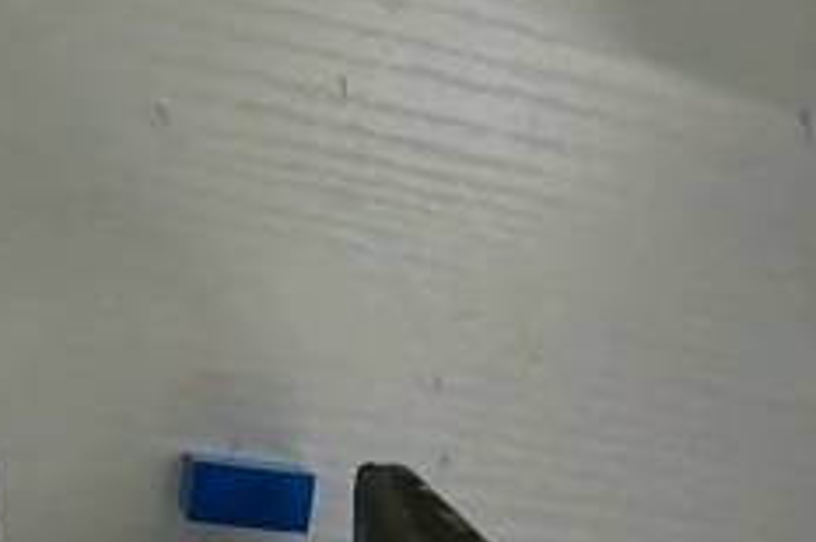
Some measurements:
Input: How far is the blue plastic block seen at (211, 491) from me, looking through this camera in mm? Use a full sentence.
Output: Seen from the camera, the blue plastic block seen at (211, 491) lies at a depth of 173 mm.
